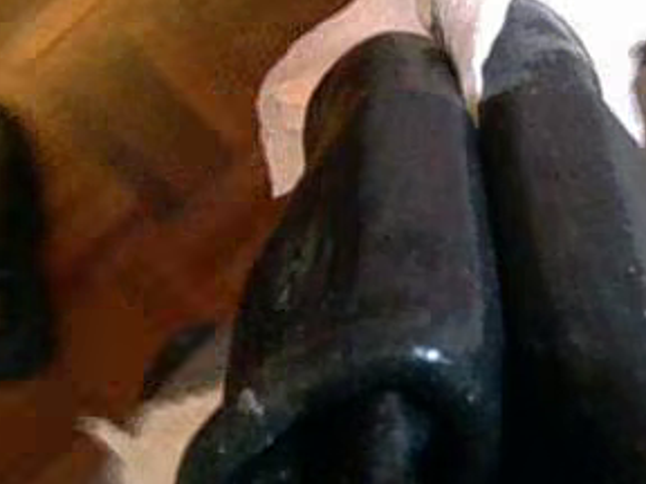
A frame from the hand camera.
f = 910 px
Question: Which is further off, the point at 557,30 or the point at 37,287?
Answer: The point at 37,287

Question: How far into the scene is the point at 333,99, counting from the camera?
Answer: ~0.071 meters

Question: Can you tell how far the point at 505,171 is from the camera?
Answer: ~0.063 meters

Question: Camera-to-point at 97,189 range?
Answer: ~0.704 meters

